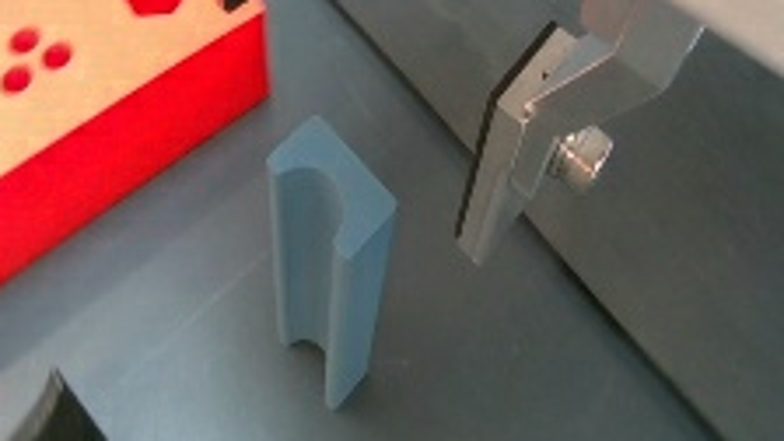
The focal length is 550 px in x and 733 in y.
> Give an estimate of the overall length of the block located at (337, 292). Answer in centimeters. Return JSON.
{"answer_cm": 10.2}
